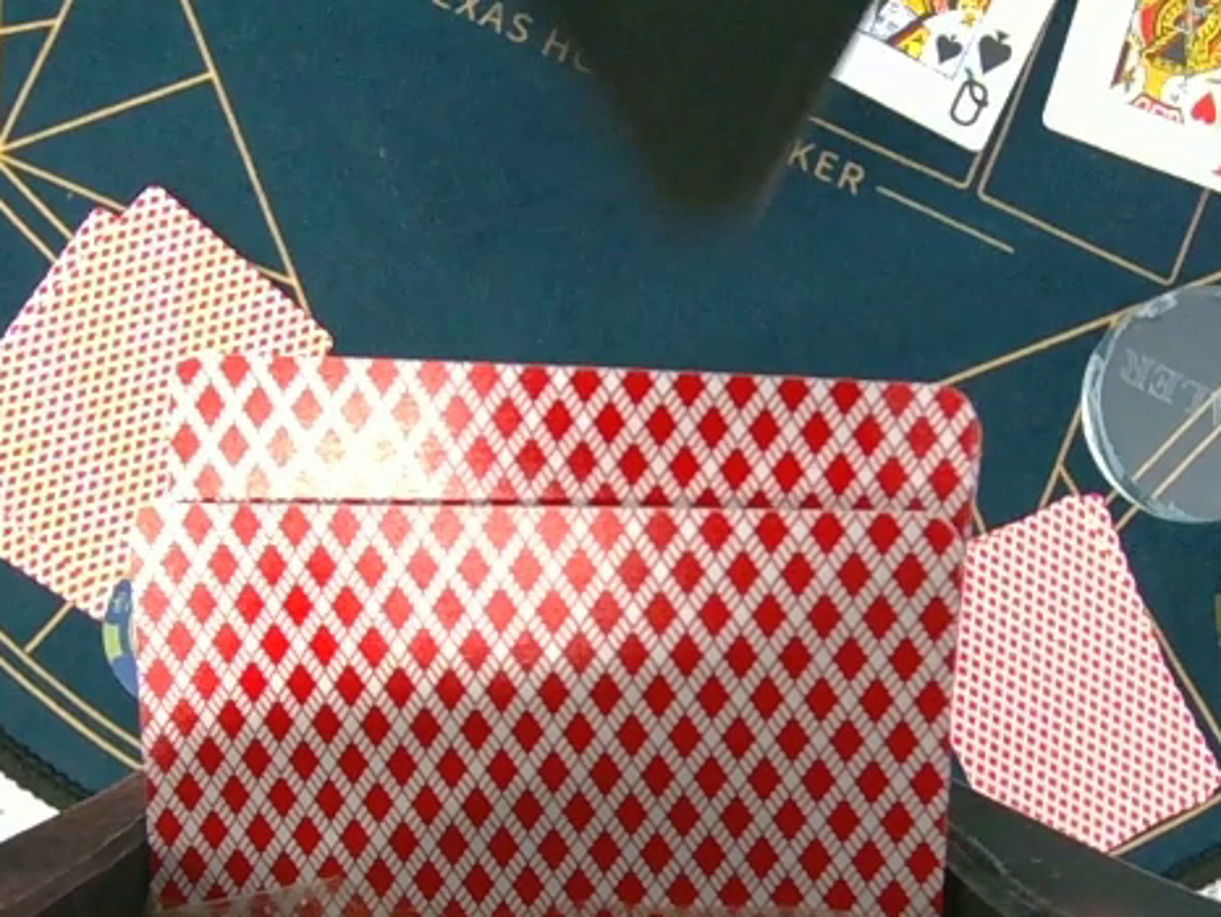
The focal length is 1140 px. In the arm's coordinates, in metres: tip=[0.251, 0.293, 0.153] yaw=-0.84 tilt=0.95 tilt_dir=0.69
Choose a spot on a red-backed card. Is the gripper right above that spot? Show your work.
Red-backed card: at (1078, 737)
Where the gripper would land: (539, 717)
Offset right in the picture: about 0.151 m
Offset up in the picture: about -0.013 m
Picture right, in the arm's axes = (cos(yaw), sin(yaw)) = (cos(-0.84), sin(-0.84)) = (0.667, -0.745)
Picture up, in the arm's axes = (-sin(yaw), cos(yaw)) = (0.745, 0.667)
Move = offset right * picture right + offset up * picture up = 0.151 * (0.667, -0.745) + (-0.013) * (0.745, 0.667) = (0.091, -0.121) m
Goal = tip + move = (0.251, 0.293) + (0.091, -0.121) = (0.342, 0.172) m
Length of the move = sqrt(0.091^2 + (-0.121)^2) = 0.151 m
Lined up (within 0.02 m)? 0.151 >= 0.02, so no
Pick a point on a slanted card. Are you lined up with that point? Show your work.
Slanted card: at (1177, 53)
Where the gripper would land: (539, 717)
Offset right in the picture: about 0.185 m
Offset up in the picture: about 0.174 m
Picture right, in the arm's axes = (cos(yaw), sin(yaw)) = (cos(-0.84), sin(-0.84)) = (0.667, -0.745)
Picture up, in the arm's axes = (-sin(yaw), cos(yaw)) = (0.745, 0.667)
Move = offset right * picture right + offset up * picture up = 0.185 * (0.667, -0.745) + 0.174 * (0.745, 0.667) = (0.253, -0.022) m
Goal = tip + move = (0.251, 0.293) + (0.253, -0.022) = (0.504, 0.271) m
Length of the move = sqrt(0.253^2 + (-0.022)^2) = 0.254 m
Lined up (within 0.02 m)? 0.254 >= 0.02, so no
